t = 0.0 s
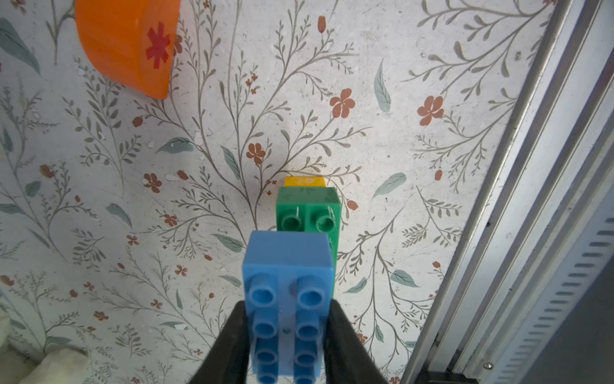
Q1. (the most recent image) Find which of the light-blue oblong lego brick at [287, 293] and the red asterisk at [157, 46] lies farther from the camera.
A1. the red asterisk

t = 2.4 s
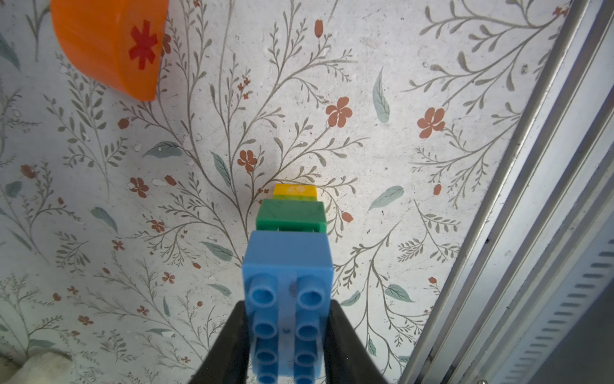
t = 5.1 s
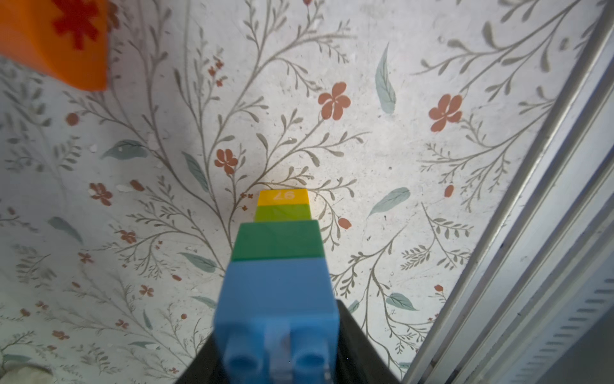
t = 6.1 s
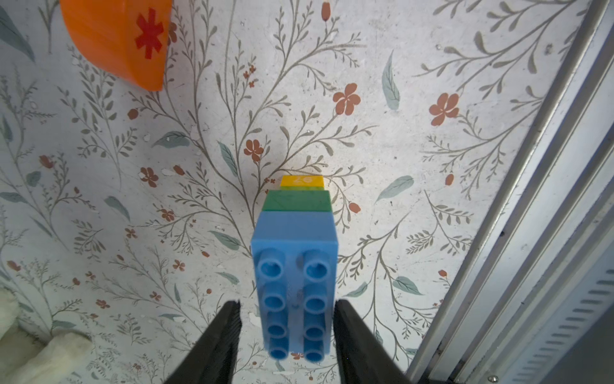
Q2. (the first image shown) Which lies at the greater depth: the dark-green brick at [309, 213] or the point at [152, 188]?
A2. the point at [152, 188]

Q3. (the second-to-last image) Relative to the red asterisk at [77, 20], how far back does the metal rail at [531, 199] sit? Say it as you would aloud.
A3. two inches

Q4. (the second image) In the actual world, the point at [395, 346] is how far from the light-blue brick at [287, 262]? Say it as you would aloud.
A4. nine inches

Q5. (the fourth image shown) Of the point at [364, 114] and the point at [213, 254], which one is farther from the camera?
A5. the point at [213, 254]

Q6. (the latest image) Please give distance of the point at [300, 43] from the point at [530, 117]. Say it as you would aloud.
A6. six inches

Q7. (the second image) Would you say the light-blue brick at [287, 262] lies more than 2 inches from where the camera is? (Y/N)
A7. Y

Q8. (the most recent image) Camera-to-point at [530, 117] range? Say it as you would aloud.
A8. five inches

